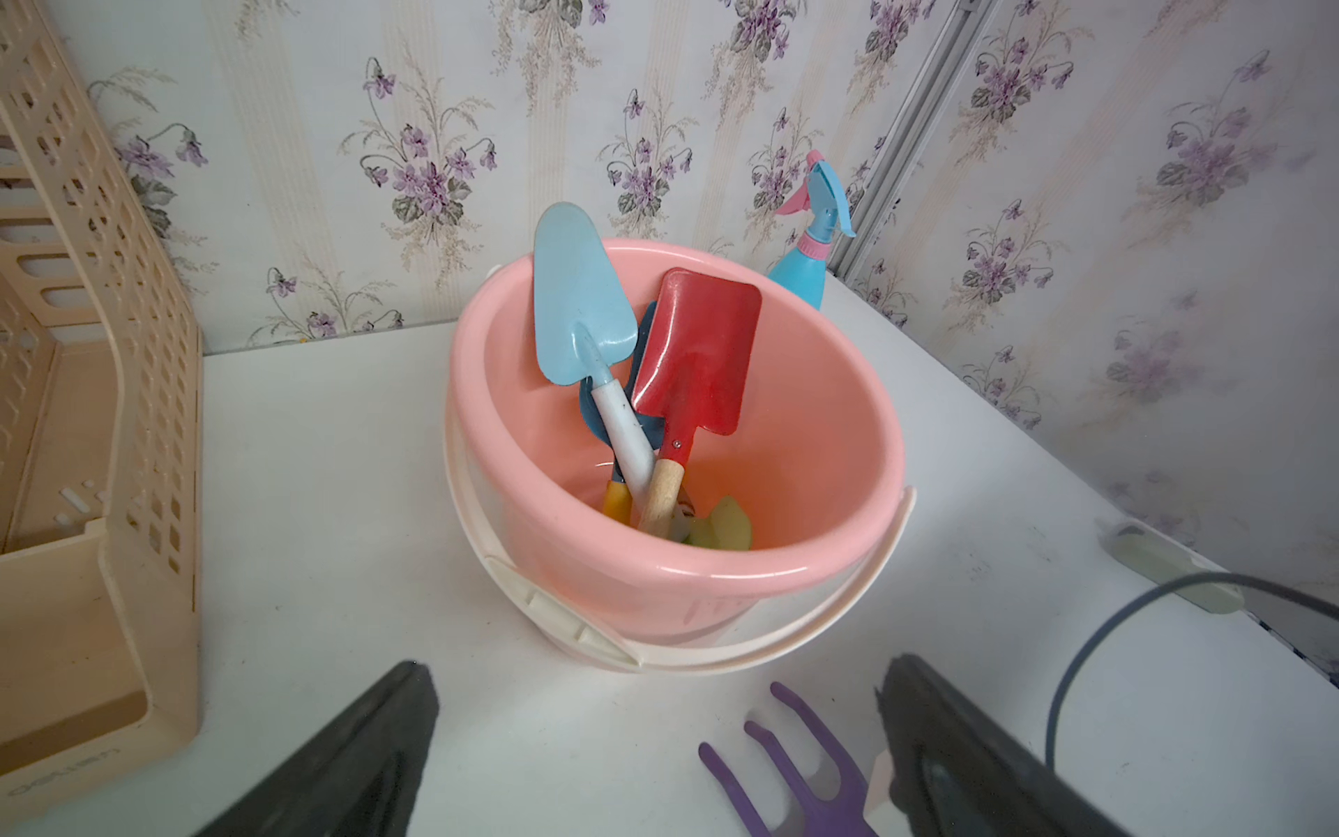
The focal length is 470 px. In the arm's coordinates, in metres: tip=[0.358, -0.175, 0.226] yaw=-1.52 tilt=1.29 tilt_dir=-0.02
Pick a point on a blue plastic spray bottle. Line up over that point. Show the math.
Blue plastic spray bottle: pixel (802, 271)
Where the gripper would land: below the picture
Gap right in the picture: about 0.167 m
Gap up in the picture: about 0.400 m
Picture right, in the arm's axes = (cos(yaw), sin(yaw)) = (cos(-1.52), sin(-1.52)) = (0.051, -0.999)
Picture up, in the arm's axes = (-sin(yaw), cos(yaw)) = (0.999, 0.051)
Move = gap right * picture right + gap up * picture up = 0.167 * (0.051, -0.999) + 0.400 * (0.999, 0.051) = (0.408, -0.146) m
Target = tip + move = (0.358, -0.175) + (0.408, -0.146) = (0.766, -0.321) m
Length of the move = sqrt(0.408^2 + (-0.146)^2) = 0.433 m
Lined up to begin with (within 0.02 m)? 0.433 >= 0.02, so no
